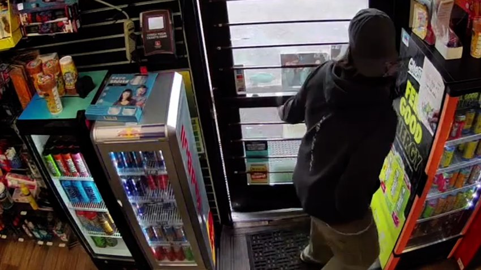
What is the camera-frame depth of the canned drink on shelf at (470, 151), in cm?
241.6
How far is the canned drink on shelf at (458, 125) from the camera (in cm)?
225.4
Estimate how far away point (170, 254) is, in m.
2.838
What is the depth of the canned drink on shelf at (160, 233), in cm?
268.2
